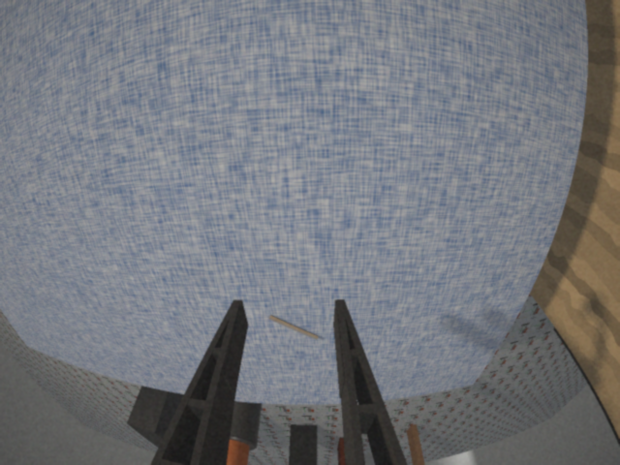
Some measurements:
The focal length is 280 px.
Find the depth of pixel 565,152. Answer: It's roughly 15.4 cm from the lens.
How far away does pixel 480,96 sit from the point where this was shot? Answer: 14.2 cm, roughly.
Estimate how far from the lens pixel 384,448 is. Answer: 6.5 cm or so.
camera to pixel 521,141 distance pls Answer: Maybe 15.4 cm.
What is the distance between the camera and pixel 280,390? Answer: It's roughly 30.4 cm from the lens.
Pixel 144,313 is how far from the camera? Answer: Its depth is about 24.1 cm.
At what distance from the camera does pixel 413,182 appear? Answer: The depth is 17.4 cm.
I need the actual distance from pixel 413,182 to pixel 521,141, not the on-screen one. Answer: About 9.5 cm apart.
